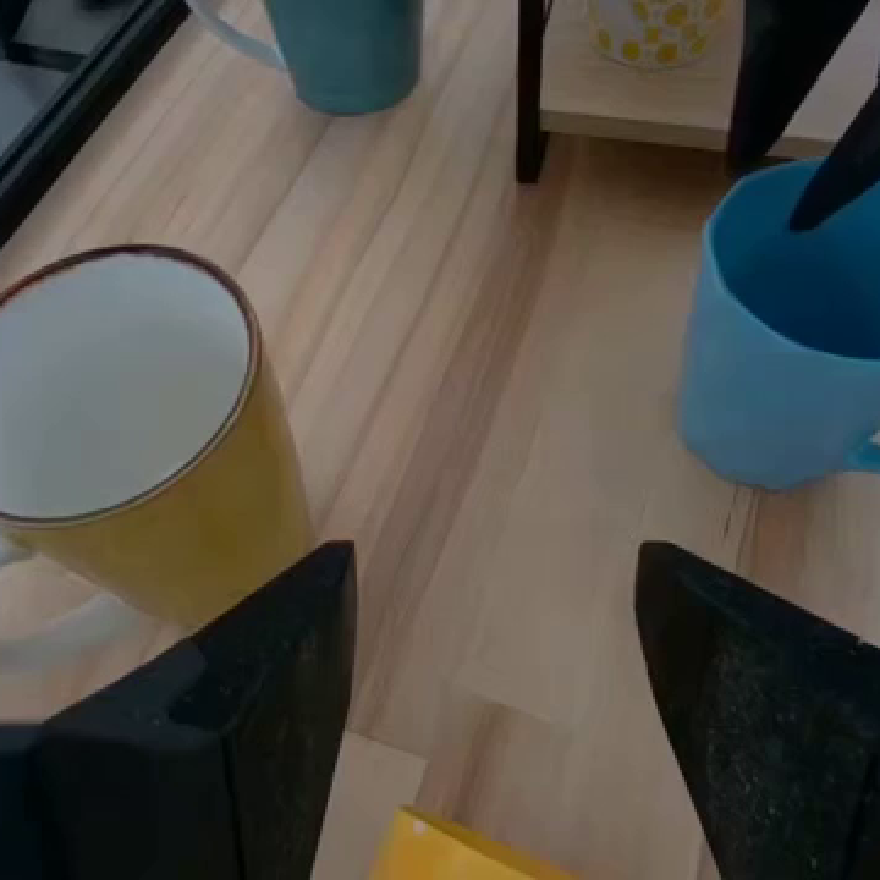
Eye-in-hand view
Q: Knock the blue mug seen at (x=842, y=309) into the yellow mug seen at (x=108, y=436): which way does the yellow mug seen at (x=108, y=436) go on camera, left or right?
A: Left
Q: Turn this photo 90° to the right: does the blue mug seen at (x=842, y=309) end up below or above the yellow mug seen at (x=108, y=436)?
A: Below
